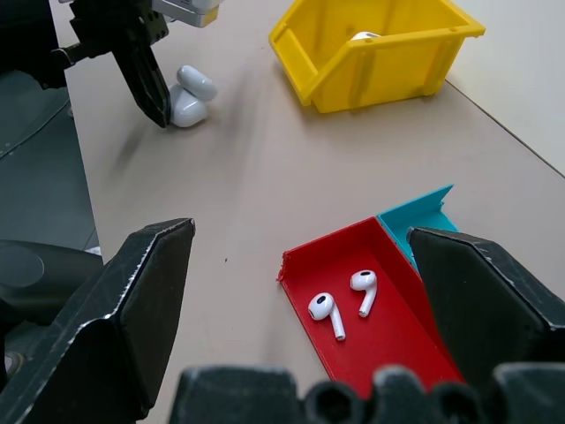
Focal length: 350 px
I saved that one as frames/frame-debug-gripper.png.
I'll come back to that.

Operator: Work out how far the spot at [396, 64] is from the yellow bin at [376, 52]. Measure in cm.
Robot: 3.2
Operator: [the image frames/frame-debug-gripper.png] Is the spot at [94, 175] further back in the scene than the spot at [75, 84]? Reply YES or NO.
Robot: NO.
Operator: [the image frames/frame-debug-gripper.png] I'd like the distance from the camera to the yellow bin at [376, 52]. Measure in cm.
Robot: 29.5
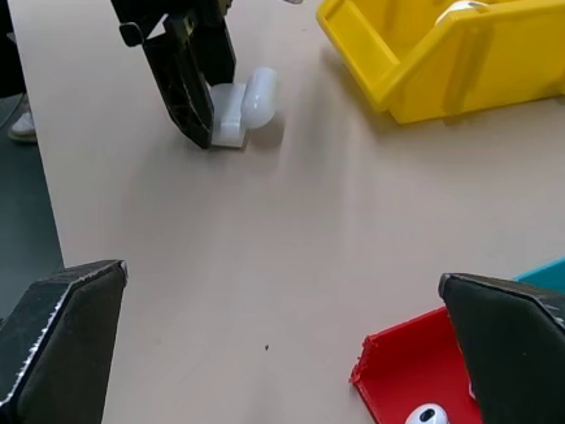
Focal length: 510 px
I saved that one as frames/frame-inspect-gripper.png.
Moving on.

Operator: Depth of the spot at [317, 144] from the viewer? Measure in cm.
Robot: 32.7
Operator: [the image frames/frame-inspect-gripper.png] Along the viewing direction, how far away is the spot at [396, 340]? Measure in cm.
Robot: 20.7
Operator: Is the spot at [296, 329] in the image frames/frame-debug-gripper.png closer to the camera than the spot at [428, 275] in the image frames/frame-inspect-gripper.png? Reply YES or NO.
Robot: YES.
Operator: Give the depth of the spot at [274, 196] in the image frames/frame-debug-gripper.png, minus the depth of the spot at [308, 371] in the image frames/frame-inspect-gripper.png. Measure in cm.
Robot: 6.0
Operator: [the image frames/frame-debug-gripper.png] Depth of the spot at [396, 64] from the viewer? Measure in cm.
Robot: 31.6
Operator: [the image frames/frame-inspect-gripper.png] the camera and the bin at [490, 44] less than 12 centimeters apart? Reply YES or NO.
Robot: NO.
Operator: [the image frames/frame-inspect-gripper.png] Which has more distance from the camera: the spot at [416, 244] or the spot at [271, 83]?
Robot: spot at [271, 83]
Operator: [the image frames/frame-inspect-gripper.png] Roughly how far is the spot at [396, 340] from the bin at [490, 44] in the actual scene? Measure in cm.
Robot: 18.7
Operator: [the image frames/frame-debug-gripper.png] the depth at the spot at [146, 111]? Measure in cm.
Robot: 30.2
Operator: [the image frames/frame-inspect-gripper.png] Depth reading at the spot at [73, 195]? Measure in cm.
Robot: 29.1
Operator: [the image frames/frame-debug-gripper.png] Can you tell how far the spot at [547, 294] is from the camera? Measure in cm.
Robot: 6.3
